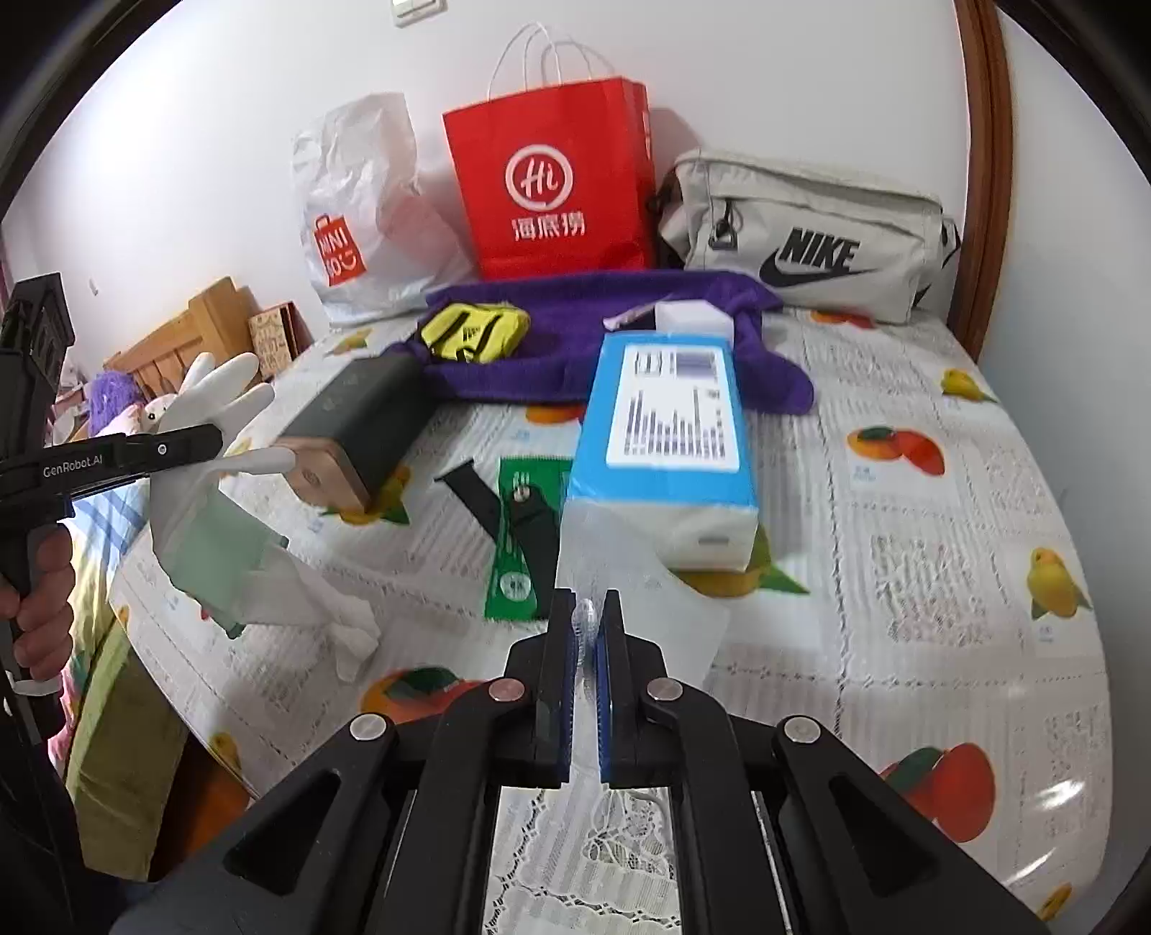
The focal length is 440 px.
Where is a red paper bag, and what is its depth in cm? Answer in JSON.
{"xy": [553, 167], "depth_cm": 41.3}
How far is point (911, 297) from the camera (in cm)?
38.8
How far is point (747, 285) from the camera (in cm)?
41.3
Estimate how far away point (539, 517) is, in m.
0.252
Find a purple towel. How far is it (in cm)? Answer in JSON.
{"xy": [553, 362], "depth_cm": 32.5}
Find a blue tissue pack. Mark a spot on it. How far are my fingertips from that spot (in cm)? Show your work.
Where the fingertips would meet: at (588, 611), depth: about 12.9 cm
Blue tissue pack: at (661, 452), depth: about 21.0 cm
Ahead = object depth - fingertip depth = 21.0 - 12.9 = 8.1 cm
Right of the fingertips: about 3.5 cm
Down from the fingertips: about -5.4 cm
Distance = sqrt(ahead^2 + right^2 + down^2) = sqrt(8.1^2 + 3.5^2 + (-5.4)^2) = 10.3 cm
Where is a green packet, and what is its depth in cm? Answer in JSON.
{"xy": [509, 585], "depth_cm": 22.6}
